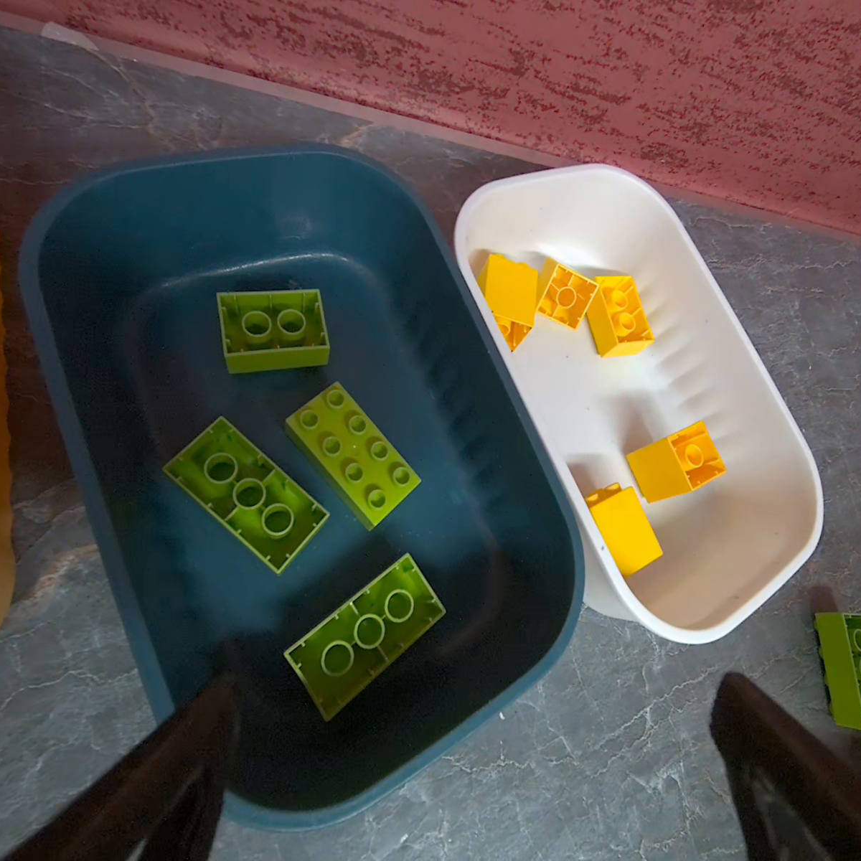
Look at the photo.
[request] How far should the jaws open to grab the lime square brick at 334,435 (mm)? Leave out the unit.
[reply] 33
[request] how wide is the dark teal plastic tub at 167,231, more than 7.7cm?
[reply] yes
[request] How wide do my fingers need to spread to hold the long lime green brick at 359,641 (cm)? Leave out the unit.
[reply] 3.2
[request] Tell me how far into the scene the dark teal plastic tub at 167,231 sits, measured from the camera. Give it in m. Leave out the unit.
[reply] 0.223
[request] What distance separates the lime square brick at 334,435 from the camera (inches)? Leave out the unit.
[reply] 9.3
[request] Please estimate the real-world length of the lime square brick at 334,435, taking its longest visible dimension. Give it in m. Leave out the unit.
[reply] 0.063
